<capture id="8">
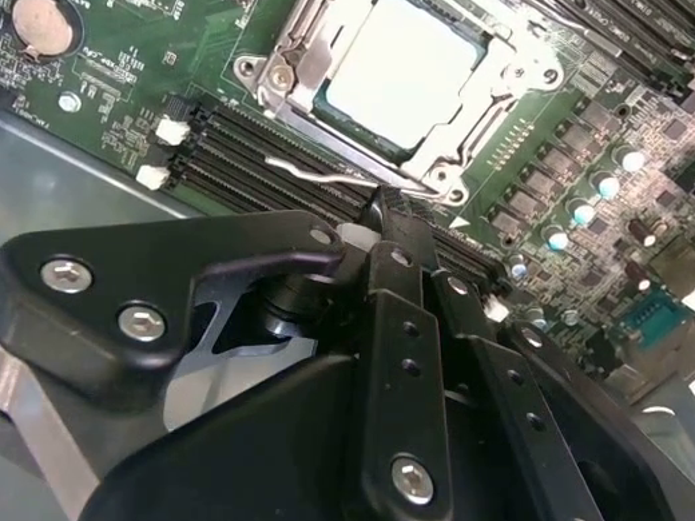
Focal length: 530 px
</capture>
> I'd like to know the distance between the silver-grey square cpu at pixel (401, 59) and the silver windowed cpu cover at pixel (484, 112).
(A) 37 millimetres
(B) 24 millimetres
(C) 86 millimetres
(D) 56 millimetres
A
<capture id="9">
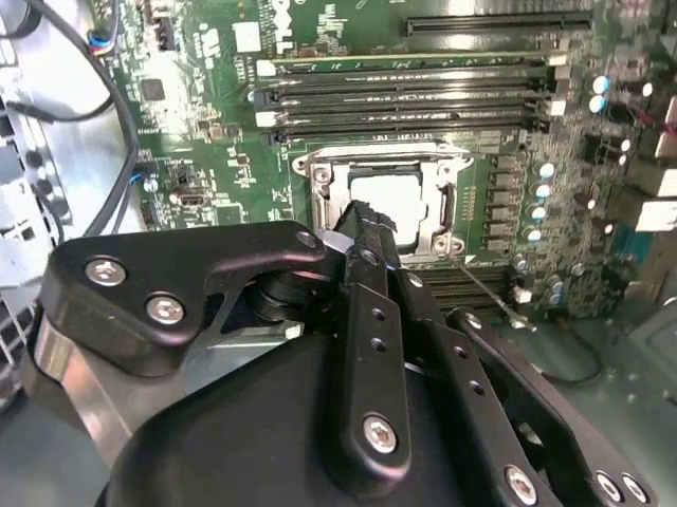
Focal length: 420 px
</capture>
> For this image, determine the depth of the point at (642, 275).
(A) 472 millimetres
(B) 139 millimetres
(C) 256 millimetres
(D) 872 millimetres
C
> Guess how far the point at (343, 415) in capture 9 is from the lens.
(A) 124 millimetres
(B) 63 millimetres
B
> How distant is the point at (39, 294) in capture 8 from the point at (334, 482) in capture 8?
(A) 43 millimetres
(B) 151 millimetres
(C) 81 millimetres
A
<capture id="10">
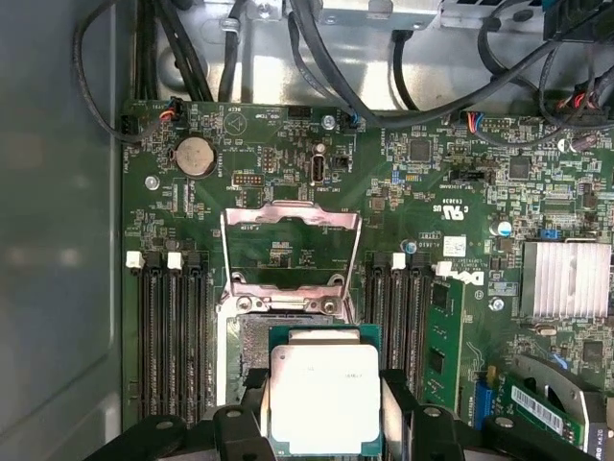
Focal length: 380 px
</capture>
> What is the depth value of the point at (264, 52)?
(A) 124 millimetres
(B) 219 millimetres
B
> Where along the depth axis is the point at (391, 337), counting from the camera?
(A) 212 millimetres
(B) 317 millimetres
A
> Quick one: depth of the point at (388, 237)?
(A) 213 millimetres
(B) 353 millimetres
A
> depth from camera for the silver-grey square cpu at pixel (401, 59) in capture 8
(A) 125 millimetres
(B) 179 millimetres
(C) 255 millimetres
B
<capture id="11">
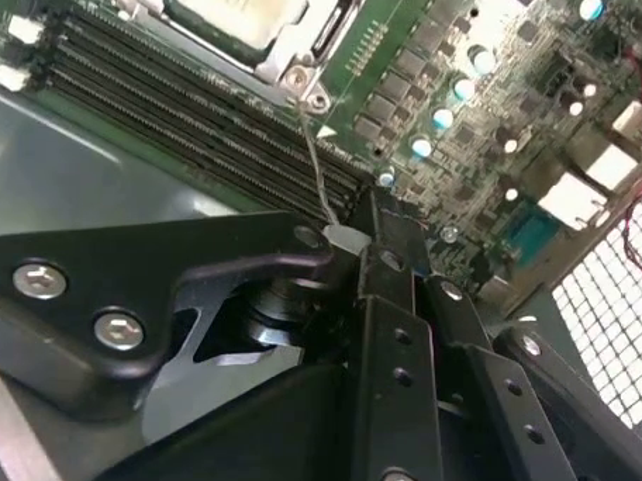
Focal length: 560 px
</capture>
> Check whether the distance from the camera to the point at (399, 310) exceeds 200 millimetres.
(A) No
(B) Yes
A
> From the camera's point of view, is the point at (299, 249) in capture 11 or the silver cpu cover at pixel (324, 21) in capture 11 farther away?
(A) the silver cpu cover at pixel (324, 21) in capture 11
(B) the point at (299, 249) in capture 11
A
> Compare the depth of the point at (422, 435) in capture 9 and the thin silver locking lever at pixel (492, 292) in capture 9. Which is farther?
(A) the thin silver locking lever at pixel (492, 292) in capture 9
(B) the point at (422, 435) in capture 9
A
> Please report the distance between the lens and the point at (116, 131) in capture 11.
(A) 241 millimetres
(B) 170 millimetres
A
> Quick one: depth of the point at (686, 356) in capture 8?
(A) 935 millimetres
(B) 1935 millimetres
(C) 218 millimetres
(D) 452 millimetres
C
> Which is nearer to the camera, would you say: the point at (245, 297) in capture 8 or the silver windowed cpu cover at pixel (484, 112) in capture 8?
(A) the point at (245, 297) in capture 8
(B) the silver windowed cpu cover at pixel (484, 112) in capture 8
A
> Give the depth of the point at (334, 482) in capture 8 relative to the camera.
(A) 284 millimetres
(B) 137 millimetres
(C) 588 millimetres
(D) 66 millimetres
D
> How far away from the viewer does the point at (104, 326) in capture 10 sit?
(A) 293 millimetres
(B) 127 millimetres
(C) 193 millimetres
C
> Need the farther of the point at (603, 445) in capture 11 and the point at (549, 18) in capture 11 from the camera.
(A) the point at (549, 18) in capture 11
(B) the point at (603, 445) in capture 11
A
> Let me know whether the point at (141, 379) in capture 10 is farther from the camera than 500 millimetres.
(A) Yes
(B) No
B
